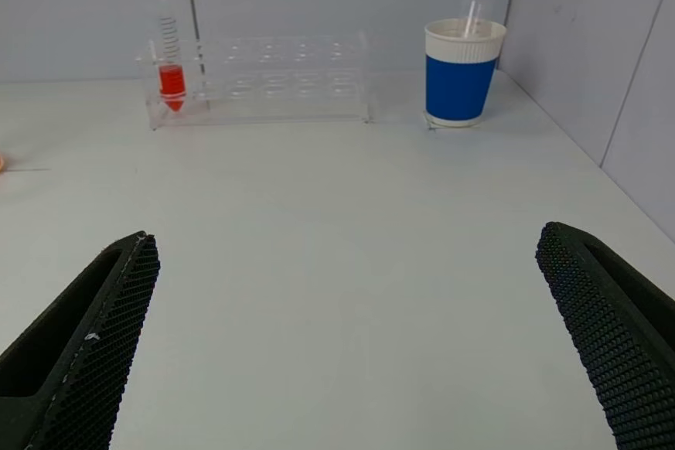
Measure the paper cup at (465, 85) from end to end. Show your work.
True span ≈ 11.0 cm
Opposite edges: (465, 18), (465, 126)
Apparent span = 126 - 18 = 108 px
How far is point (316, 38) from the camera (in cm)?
65.4
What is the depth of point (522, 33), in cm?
60.2
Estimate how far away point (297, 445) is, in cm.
23.8
